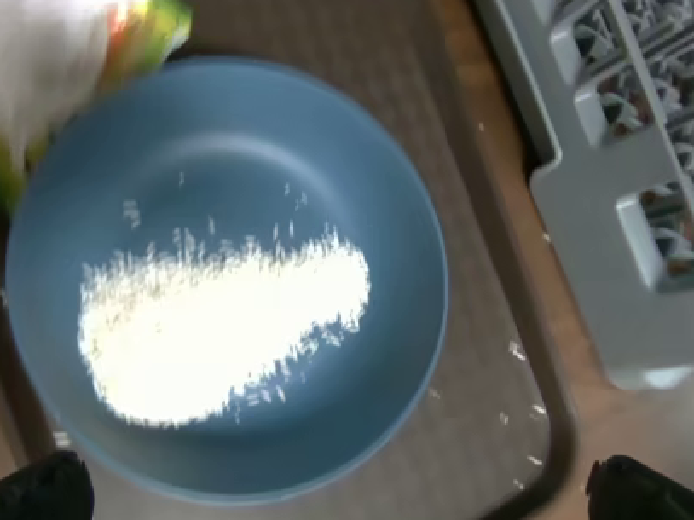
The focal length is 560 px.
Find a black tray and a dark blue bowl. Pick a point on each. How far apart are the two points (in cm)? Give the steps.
Black tray: pixel (469, 468), depth ≈ 34.0 cm
Dark blue bowl: pixel (227, 123), depth ≈ 28.3 cm
Difference in the image plane ≈ 23.8 cm
Depth difference = 34.0 − 28.3 = 5.7 cm
Total distance = √(difference in the image plane² + depth difference²) = √(23.8² + 5.7²) = 24.5 cm
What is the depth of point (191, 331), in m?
0.279
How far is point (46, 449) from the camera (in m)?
0.257
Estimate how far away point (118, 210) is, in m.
0.273
